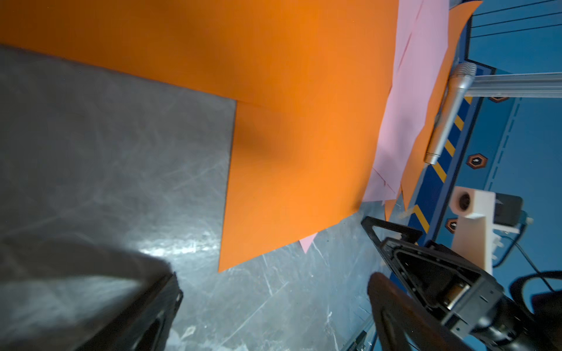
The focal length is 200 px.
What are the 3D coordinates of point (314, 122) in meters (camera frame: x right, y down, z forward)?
(0.029, -0.034, 0.146)

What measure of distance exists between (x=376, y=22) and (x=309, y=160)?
0.132 metres

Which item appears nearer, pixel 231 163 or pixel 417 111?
pixel 231 163

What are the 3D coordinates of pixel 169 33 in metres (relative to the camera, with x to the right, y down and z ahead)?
(-0.039, -0.048, 0.072)

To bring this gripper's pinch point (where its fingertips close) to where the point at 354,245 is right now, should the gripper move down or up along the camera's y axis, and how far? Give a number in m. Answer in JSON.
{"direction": "down", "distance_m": 0.050}

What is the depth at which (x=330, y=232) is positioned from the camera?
0.215 m

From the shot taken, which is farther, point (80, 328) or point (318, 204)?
point (318, 204)

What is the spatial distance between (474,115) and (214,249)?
86.8 centimetres

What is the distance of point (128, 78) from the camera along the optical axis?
0.067 meters

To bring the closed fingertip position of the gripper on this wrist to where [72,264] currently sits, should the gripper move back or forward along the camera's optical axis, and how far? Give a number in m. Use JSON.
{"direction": "back", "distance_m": 0.026}

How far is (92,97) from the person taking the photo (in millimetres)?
62

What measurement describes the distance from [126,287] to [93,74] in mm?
77

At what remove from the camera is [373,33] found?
0.173 metres

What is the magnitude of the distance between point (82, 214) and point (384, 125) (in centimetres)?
28.6

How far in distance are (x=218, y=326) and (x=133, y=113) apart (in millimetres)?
129

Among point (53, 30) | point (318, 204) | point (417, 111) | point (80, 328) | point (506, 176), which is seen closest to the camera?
point (53, 30)

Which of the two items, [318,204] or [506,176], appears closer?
[318,204]

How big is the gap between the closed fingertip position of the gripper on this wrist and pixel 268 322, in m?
0.105

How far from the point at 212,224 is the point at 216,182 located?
22 mm

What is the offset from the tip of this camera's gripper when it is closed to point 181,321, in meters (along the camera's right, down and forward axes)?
(-0.051, 0.025, 0.012)

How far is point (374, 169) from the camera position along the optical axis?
0.870 feet

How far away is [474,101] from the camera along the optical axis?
62.9 cm

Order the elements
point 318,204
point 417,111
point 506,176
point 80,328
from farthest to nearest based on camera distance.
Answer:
point 506,176 → point 417,111 → point 318,204 → point 80,328

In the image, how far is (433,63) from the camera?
35.1 centimetres

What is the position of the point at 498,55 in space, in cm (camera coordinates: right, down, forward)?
(58.6, -28.8, 51.6)

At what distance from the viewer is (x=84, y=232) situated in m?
0.069

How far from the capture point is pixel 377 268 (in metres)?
0.446
